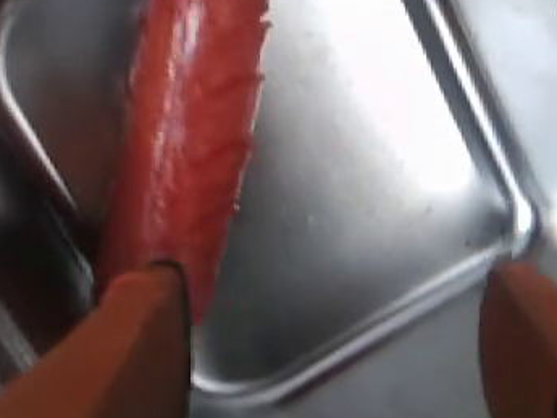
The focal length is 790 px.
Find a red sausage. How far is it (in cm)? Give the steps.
Location: (196, 76)
Opposite edges: (130, 108), (251, 130)
Size in pixels = sqrt((251 - 130)^2 + (130 - 108)^2) = 123 px
Actual size: about 2.7 cm
Depth = focal length * actual size / size in pixels = 790 * 2.7 / 123 = 17.3 cm
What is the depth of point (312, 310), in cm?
20.7
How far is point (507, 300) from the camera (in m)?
0.10
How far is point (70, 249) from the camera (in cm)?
17.8
